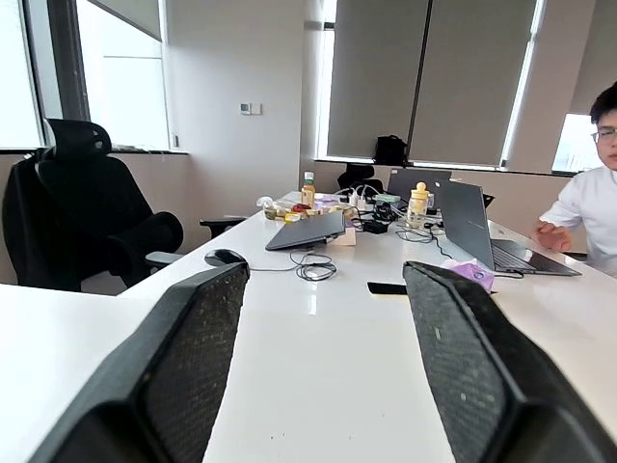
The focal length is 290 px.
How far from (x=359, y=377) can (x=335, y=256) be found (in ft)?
1.551

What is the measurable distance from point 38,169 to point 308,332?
3.603ft

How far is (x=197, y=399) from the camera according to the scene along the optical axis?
0.065 meters

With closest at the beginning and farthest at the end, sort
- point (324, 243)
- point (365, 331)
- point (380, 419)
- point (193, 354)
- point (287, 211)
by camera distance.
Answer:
point (193, 354) → point (380, 419) → point (365, 331) → point (324, 243) → point (287, 211)

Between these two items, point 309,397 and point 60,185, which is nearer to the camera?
point 309,397

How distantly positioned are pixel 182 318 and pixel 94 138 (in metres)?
1.487

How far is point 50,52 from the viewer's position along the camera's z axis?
51.85 inches

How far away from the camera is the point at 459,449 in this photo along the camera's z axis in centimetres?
6.4

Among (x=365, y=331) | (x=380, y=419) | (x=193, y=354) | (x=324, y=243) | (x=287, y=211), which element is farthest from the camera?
(x=287, y=211)

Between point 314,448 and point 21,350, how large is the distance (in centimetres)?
40.5

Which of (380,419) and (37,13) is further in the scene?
(37,13)

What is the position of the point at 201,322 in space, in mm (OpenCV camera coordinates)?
(-28, 17, 69)

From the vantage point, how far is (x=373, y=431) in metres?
0.305

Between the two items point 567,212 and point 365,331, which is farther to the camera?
point 567,212

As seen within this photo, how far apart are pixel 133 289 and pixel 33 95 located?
4.755ft

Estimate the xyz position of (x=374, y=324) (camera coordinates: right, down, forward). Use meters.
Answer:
(0.094, 0.126, 0.498)

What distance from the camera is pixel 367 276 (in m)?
0.701

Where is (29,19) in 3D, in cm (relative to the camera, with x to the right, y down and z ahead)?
(-130.4, -103.8, 126.3)

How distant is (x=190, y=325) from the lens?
0.064m

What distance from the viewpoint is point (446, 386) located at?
6.9cm

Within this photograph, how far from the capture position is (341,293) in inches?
23.66

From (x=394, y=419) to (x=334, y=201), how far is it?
1.128m

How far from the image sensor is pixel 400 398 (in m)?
0.349
